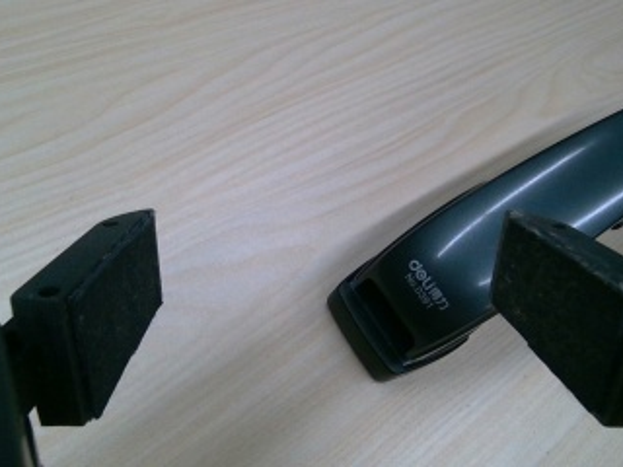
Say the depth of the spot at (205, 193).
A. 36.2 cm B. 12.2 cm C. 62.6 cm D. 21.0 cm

D

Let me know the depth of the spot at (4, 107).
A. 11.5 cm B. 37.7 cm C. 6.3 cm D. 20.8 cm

D

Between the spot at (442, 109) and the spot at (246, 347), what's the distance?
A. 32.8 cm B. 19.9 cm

B

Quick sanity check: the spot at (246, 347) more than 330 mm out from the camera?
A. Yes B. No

B

